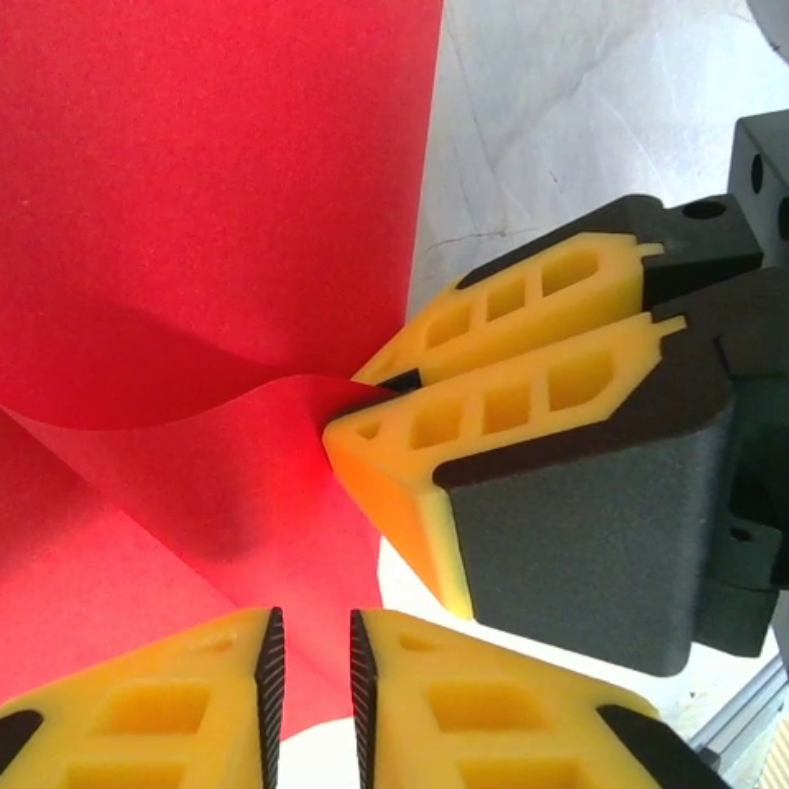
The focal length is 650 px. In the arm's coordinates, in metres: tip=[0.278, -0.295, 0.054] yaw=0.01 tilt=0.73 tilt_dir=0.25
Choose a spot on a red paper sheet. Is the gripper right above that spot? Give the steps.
Red paper sheet: at (140, 209)
Where the gripper would land: (190, 548)
Gap right in the picture: about -0.003 m
Gap up in the picture: about 0.060 m
Picture right, in the arm's axes = (cos(yaw), sin(yaw)) = (cos(0.01), sin(0.01)) = (1.000, 0.010)
Picture up, in the arm's axes = (-sin(yaw), cos(yaw)) = (-0.010, 1.000)
Move = gap right * picture right + gap up * picture up = -0.003 * (1.000, 0.010) + 0.060 * (-0.010, 1.000) = (-0.004, 0.060) m
New position = tip + move = (0.278, -0.295) + (-0.004, 0.060) = (0.274, -0.235) m
Distance to move = sqrt((-0.004)^2 + 0.060^2) = 0.060 m
Lined up (within 0.02 m)? 0.060 >= 0.02, so no
